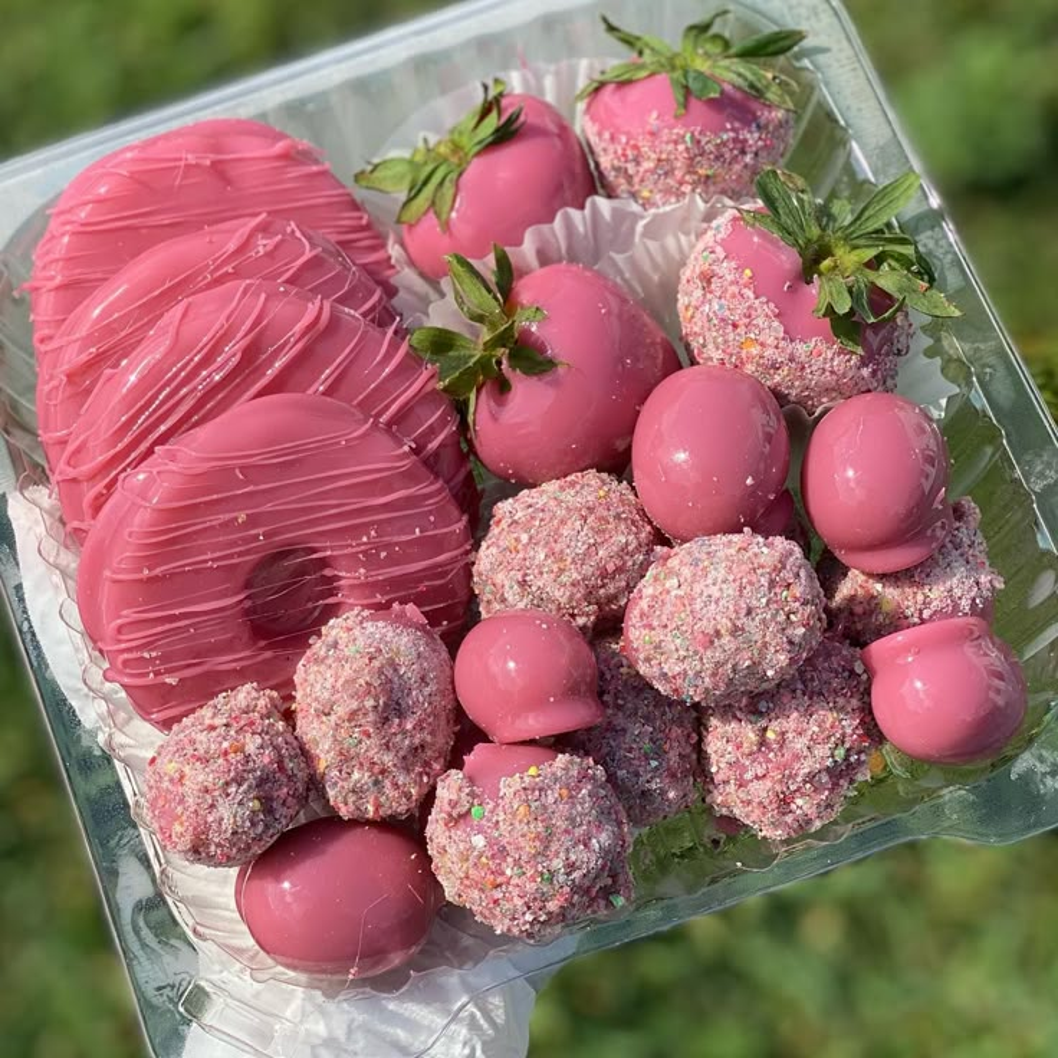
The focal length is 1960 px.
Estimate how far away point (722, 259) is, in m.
0.409
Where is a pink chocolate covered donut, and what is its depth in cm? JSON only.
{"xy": [245, 370], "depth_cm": 40.6}
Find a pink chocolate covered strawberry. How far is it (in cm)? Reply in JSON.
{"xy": [808, 291], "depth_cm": 40.6}
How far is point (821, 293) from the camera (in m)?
0.400
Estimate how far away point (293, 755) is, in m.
0.387
